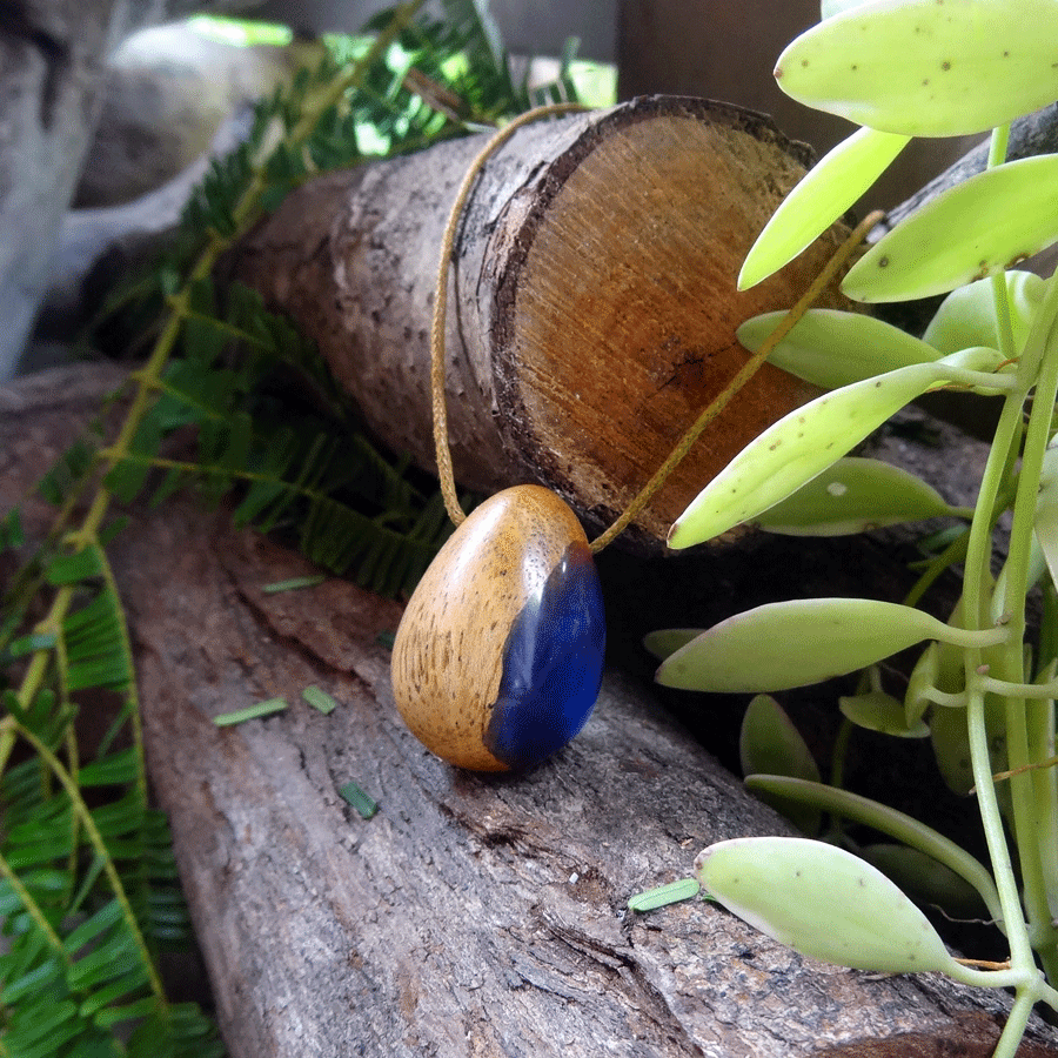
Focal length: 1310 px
Kindly provide the distance between the necklace string at pixel (695, 424) and the cut log at pixel (551, 294). Use inches. Number only.
1
At what distance from the camera does the brown cord necklace appear? Use inches. Number only.
7
How far is the surface at (831, 49) located from the green plant stem at pixel (977, 660)? Use inches. Number only.
3
What's the distance from my viewpoint to the green plant stem at pixel (977, 660)? Use inches. Number only.
6
What's the depth of the cut log at pixel (551, 294) in this frame? Use inches. Number only.
7
How far is the brown cord necklace at pixel (519, 578) away from the surface at (317, 657)? Use inches. Number only.
3
